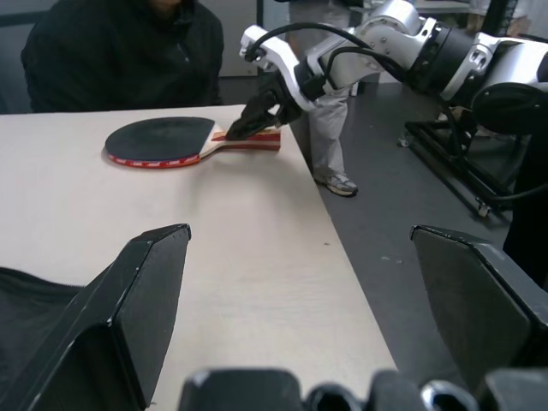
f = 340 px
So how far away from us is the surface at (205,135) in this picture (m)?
0.506

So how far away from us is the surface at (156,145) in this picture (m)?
0.470

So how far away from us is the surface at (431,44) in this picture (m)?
0.305

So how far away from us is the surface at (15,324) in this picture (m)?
0.230

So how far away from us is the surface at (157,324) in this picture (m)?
0.073

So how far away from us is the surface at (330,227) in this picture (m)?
0.336

